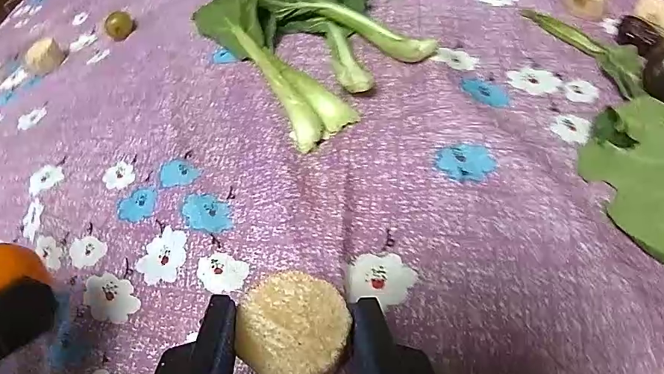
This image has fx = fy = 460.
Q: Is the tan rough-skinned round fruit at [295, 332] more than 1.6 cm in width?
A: Yes.
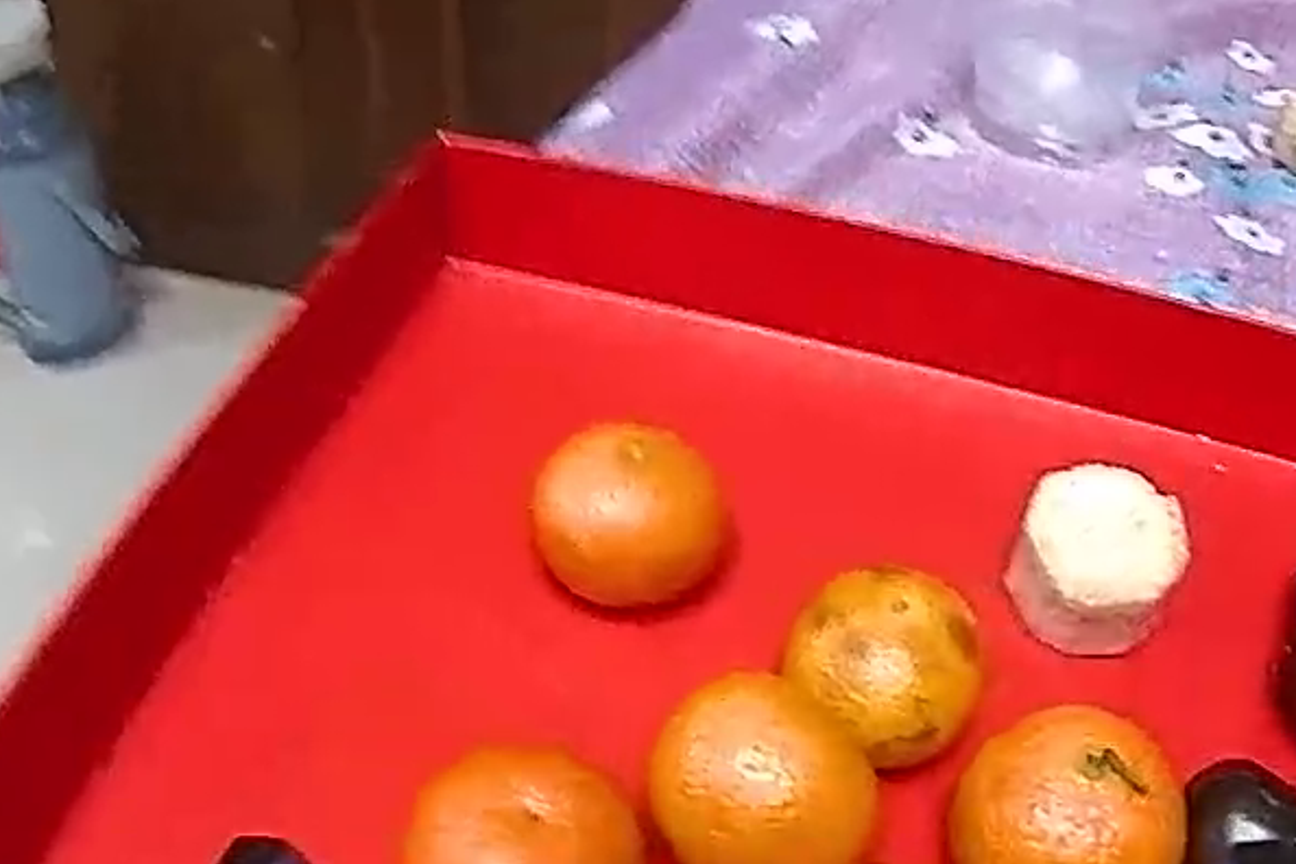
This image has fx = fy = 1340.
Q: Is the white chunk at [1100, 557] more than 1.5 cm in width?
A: Yes.
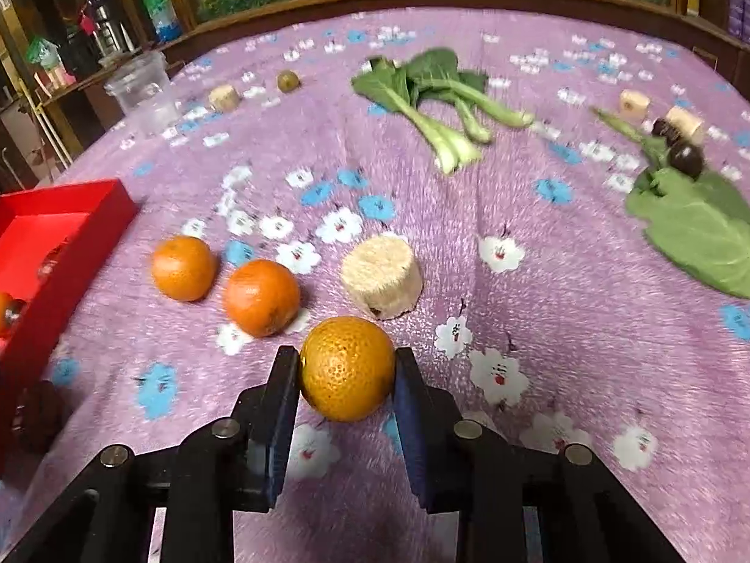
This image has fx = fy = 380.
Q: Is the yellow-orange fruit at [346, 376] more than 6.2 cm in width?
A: No.
